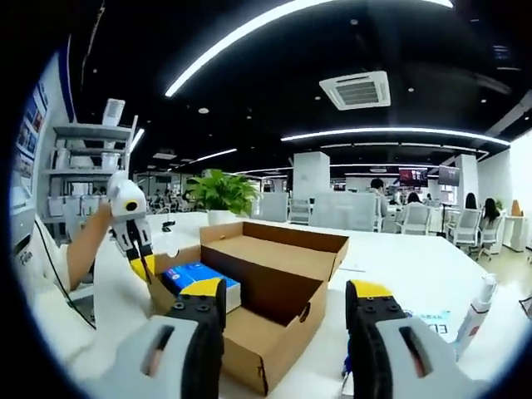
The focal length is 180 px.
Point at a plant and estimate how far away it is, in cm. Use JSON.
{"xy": [220, 191], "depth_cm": 82.2}
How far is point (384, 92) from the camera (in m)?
1.82
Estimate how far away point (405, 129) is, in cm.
280.4
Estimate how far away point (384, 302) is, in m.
0.07
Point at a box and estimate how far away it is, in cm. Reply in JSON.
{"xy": [283, 268], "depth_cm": 26.9}
